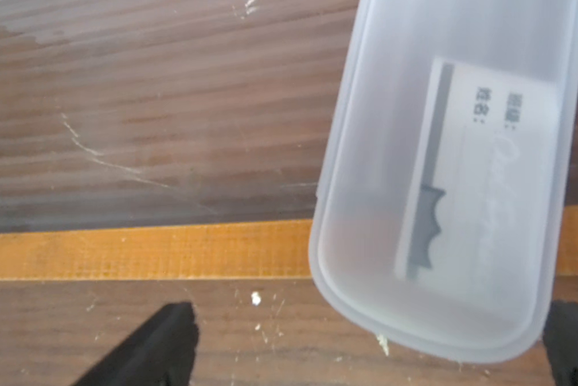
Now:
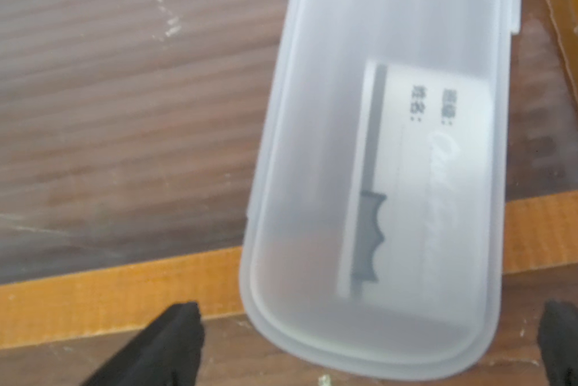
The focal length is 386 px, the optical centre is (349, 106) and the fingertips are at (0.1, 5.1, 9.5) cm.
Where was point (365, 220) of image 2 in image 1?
[423, 212]
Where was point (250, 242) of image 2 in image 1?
[318, 218]
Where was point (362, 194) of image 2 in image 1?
[422, 187]
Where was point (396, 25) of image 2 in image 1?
[465, 25]
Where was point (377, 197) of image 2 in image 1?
[436, 191]
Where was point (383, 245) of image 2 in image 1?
[440, 237]
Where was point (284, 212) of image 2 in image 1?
[350, 194]
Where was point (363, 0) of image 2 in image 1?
out of view
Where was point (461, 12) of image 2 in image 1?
[533, 14]
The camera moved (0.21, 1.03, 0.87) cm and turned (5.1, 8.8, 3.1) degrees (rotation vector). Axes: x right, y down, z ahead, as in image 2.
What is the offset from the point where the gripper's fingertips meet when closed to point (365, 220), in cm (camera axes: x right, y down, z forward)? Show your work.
Same point in image 1: (423, 212)
Lens distortion: small
Without the rotation = (423, 212) rotated by (-5.1, -8.8, -3.1) degrees = (371, 245)
Parallax in y = 245 - 220 = 25 px
Pixels from centre = 245 - 106 = 139 px
Depth = (focal length * move down - pixels from centre * move ahead) / parallax = (386 * 1.03 - 139 * 0.87) / 25 = (397.58 - 120.93) / 25 = 276.65 / 25 = 11.1 cm
Right of the camera ~ 0.4 cm
Down from the camera ~ 3.1 cm
Offset = (right, down, depth) - fingertips = (0.4, 3.1, 11.1) - (0.1, 5.1, 9.5) = (0.3, -2.0, 1.6) cm
Between the fingers? no
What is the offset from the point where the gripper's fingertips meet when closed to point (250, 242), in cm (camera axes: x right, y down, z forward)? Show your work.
Same point in image 1: (318, 218)
Lens distortion: small
Without the rotation = (318, 218) rotated by (-5.1, -8.8, -3.1) degrees = (263, 263)
Parallax in y = 263 - 242 = 21 px
Pixels from centre = 263 - 106 = 157 px
Depth = (focal length * move down - pixels from centre * move ahead) / parallax = (386 * 1.03 - 157 * 0.87) / 21 = (397.58 - 136.59) / 21 = 260.99 / 21 = 12.4 cm
Right of the camera ~ -3.2 cm
Down from the camera ~ 4.1 cm
Offset = (right, down, depth) - fingertips = (-3.2, 4.1, 12.4) - (0.1, 5.1, 9.5) = (-3.3, -1.0, 2.9) cm
Between the fingers? no
